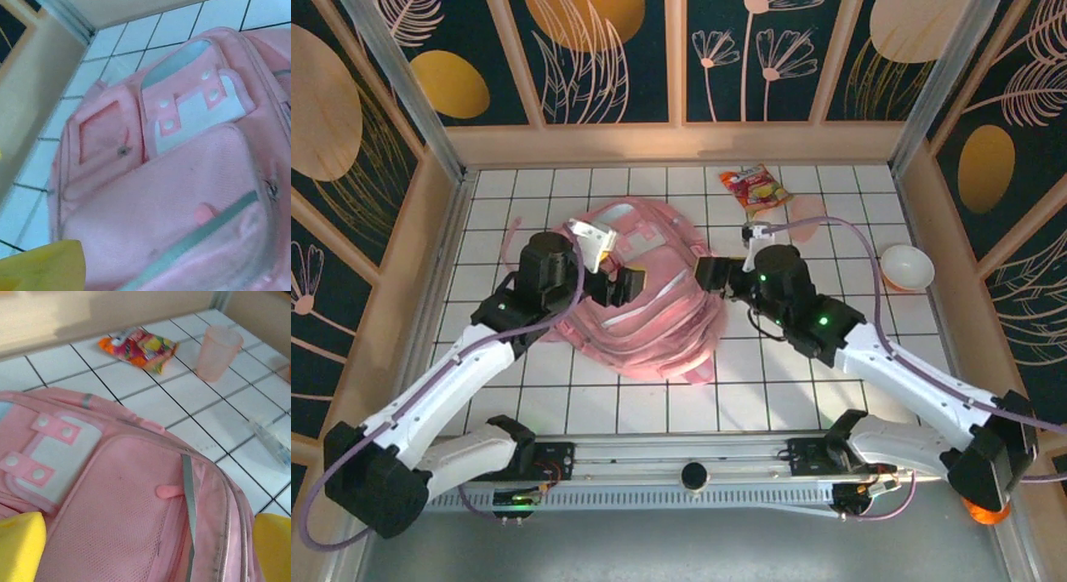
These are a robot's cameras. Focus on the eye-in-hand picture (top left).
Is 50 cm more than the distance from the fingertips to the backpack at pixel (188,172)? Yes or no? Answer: yes
